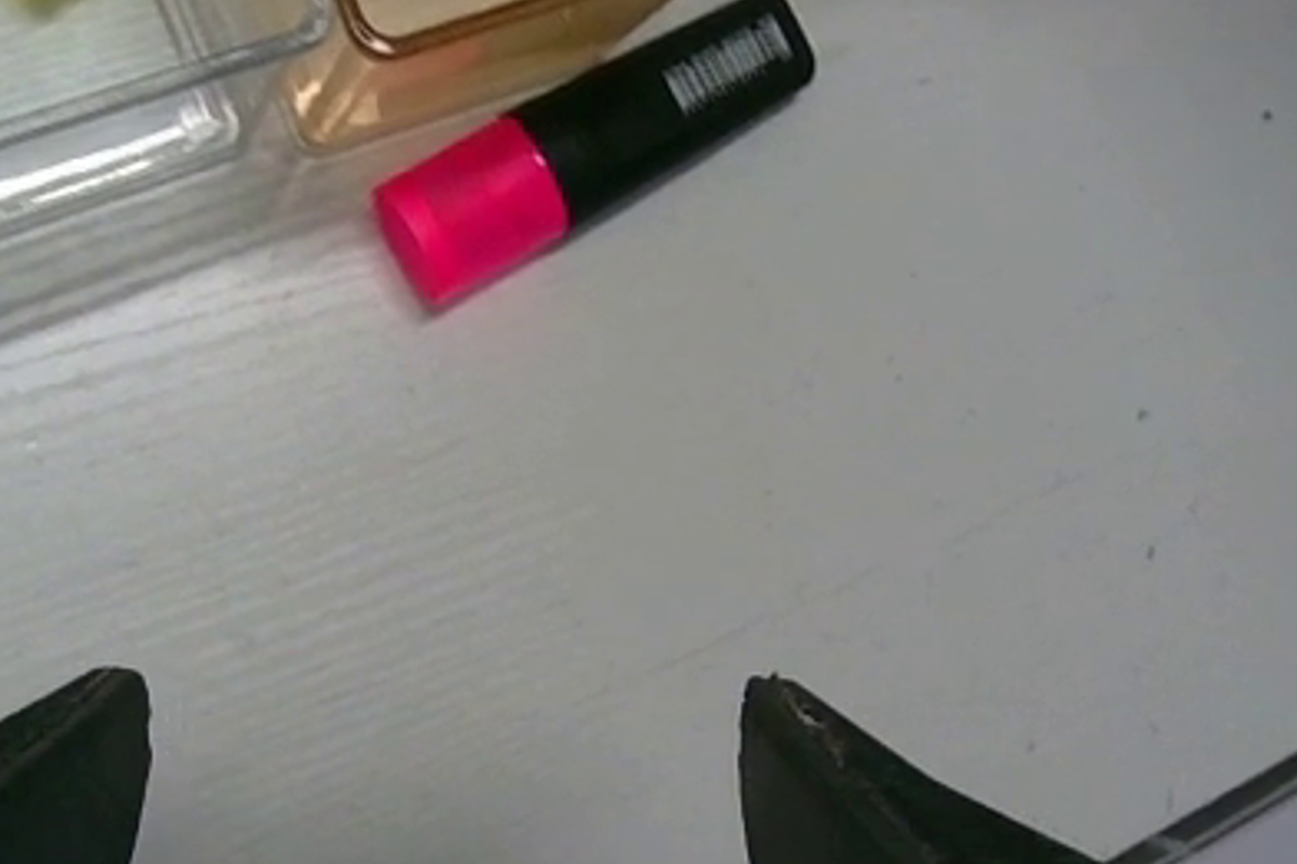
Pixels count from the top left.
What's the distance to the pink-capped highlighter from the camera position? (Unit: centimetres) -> 25.9 cm
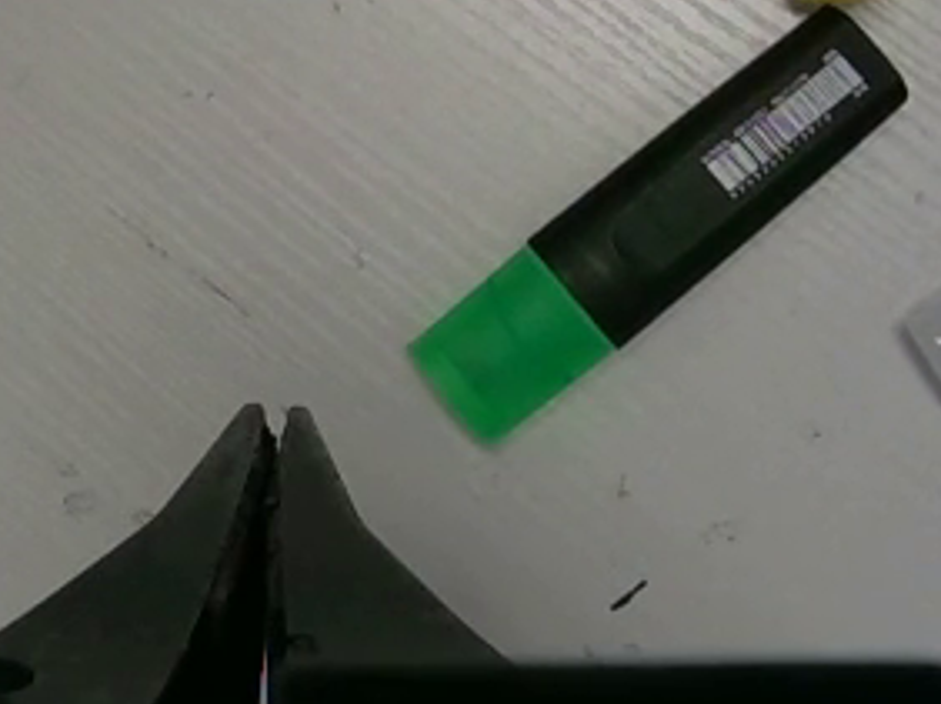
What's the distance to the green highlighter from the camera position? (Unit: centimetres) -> 24.5 cm
